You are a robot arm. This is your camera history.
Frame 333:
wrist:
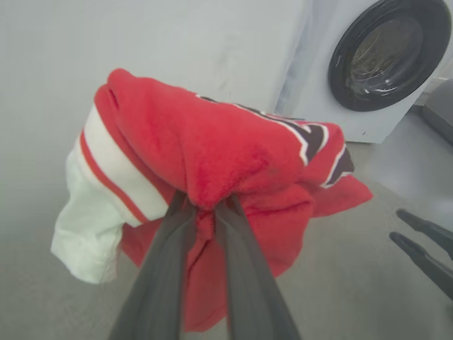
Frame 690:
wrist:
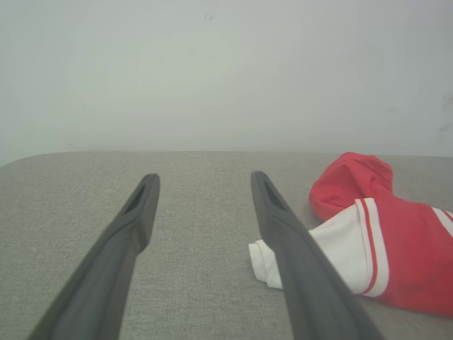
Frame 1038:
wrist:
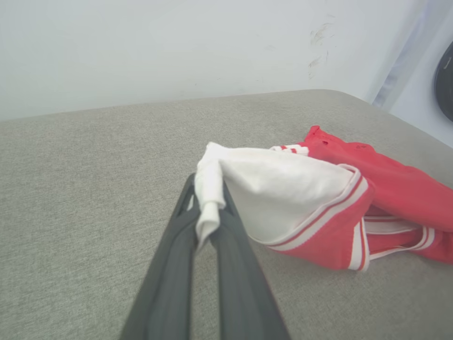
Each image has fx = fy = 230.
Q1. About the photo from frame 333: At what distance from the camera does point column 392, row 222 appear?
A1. 474 millimeters

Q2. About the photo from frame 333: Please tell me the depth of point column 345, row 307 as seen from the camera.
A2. 322 millimeters

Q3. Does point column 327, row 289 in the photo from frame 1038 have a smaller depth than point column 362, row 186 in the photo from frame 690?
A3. Yes

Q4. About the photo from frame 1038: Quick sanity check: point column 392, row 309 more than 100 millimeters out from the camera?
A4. Yes

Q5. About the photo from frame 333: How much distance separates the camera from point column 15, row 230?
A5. 426 millimeters

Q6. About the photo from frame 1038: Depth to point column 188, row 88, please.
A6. 632 millimeters

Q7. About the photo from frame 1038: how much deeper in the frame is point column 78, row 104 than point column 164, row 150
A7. 218 millimeters

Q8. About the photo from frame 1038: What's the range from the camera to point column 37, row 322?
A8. 149 millimeters

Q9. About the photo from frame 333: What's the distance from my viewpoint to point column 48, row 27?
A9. 306 millimeters

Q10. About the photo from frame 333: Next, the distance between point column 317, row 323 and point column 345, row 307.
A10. 53 millimeters

